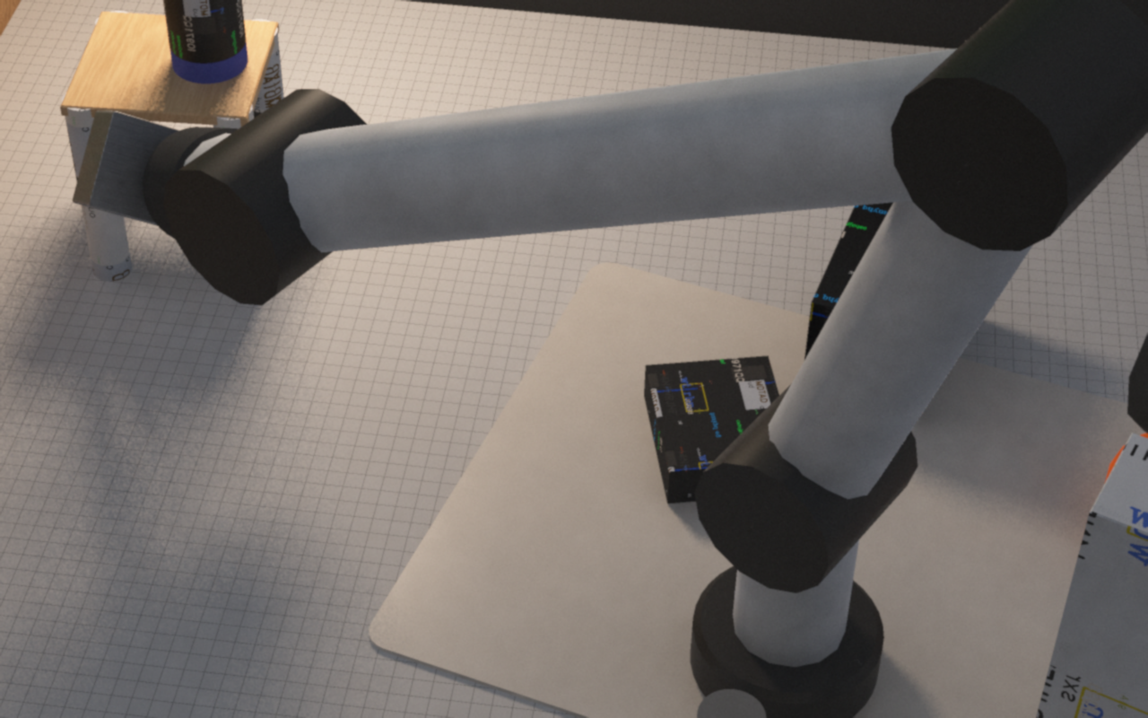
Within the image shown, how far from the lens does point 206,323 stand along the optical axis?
1.350 meters

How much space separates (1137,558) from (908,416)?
14.2cm

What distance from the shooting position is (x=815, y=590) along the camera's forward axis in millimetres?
1070

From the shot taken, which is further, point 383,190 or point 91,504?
point 91,504

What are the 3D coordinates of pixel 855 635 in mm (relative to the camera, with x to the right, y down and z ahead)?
(147, 145, 1124)

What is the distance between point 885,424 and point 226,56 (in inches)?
20.70

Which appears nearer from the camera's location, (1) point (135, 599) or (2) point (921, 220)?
(2) point (921, 220)

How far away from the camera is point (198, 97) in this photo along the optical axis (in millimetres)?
1296

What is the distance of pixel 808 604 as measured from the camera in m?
1.076

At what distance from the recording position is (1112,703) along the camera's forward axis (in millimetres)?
1084

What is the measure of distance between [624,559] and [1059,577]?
0.798 ft

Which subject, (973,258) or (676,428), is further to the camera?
(676,428)

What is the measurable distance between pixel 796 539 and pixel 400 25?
0.704 metres

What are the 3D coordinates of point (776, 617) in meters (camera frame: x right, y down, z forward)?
(0.102, 0.130, 1.085)

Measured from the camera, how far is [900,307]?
35.74 inches

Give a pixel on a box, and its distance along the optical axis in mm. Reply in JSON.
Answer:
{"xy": [702, 414], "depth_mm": 1255}

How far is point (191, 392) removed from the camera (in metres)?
1.305

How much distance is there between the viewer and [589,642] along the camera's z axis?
1.164 m
